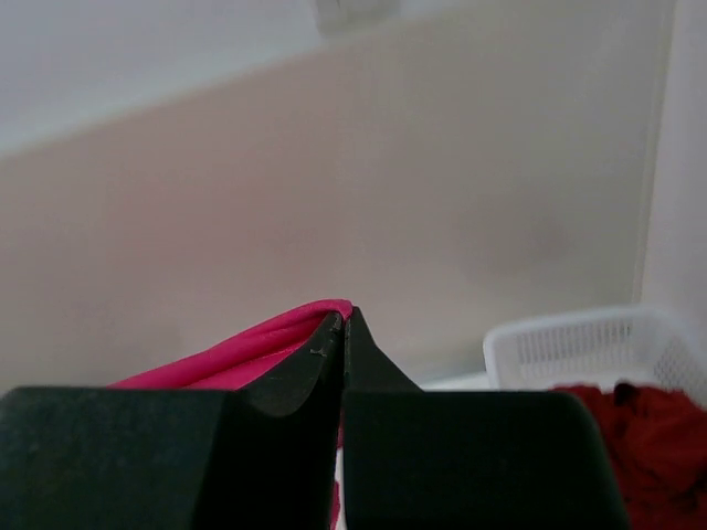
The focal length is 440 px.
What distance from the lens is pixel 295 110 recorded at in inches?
19.83

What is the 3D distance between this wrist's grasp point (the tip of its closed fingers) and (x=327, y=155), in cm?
41.3

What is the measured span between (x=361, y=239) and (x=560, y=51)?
324 mm

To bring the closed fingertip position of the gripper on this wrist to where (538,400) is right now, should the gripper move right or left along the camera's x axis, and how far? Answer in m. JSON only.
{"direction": "right", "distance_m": 0.020}

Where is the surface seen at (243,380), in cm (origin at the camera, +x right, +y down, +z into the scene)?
(-3.9, 3.9, 14.2)

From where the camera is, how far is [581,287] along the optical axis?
0.666m

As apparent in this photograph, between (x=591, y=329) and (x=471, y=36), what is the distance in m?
0.439

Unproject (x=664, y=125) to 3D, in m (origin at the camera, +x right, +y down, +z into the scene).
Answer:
(0.358, -0.163, 0.510)

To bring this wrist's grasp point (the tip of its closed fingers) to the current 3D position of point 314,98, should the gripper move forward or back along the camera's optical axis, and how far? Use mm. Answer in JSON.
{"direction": "forward", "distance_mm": 348}

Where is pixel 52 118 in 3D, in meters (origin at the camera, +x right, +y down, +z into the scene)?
(-0.388, -0.179, 0.534)

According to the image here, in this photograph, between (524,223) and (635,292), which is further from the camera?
(635,292)

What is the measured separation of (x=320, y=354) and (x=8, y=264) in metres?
0.713

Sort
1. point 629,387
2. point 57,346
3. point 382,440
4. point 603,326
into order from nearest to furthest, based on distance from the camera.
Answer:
point 382,440, point 629,387, point 603,326, point 57,346

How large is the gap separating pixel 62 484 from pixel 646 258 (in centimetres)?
73.8

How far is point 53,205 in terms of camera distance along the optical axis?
563mm

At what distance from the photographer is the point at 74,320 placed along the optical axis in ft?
2.223

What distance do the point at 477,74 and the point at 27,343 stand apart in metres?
0.796

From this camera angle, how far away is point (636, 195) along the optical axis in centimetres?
57.4

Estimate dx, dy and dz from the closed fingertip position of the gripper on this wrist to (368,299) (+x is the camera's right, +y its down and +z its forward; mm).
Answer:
(14, 39, 519)

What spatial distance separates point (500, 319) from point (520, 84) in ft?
1.205

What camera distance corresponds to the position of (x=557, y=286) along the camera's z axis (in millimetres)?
663

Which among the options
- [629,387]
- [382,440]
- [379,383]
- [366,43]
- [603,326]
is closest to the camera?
[382,440]

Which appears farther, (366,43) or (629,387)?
(629,387)

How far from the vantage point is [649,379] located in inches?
24.73

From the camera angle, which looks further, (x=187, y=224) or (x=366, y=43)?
(x=187, y=224)

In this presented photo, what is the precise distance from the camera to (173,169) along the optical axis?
53.9cm

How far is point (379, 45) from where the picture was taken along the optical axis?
46.9 centimetres
